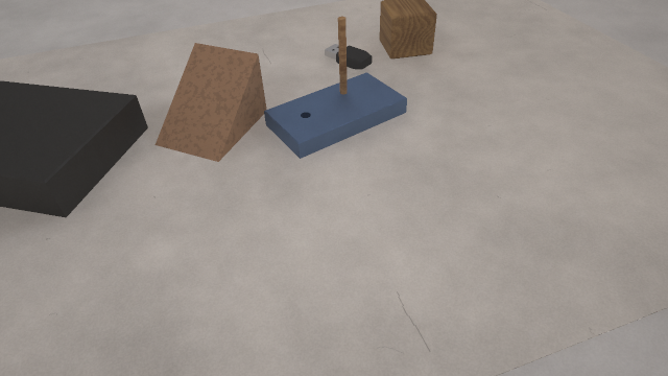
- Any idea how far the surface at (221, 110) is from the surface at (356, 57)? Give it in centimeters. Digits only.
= 10
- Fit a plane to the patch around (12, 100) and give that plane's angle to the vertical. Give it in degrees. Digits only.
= 90
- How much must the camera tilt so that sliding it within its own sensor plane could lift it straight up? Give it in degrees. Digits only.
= 42
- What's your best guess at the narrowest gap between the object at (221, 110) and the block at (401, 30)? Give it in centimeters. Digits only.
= 10
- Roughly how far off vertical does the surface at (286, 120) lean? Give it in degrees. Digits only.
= 90
